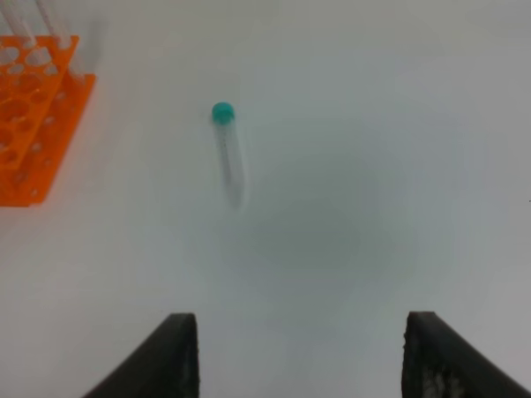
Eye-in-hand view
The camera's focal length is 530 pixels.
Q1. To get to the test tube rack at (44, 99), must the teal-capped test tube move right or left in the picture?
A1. left

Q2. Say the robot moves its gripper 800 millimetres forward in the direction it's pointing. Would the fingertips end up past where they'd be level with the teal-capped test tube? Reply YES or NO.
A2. YES

